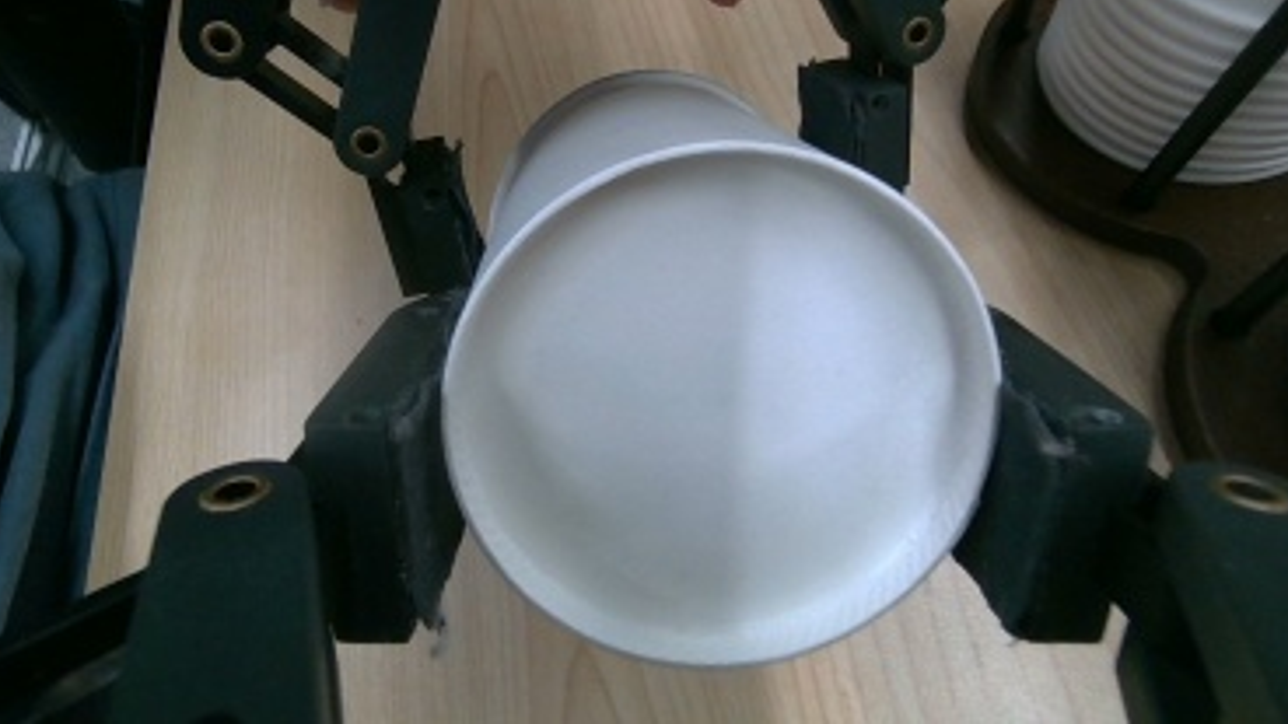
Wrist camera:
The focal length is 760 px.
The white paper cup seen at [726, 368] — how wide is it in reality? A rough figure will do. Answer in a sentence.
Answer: The physical width of the white paper cup seen at [726, 368] comes out to 2 inches.
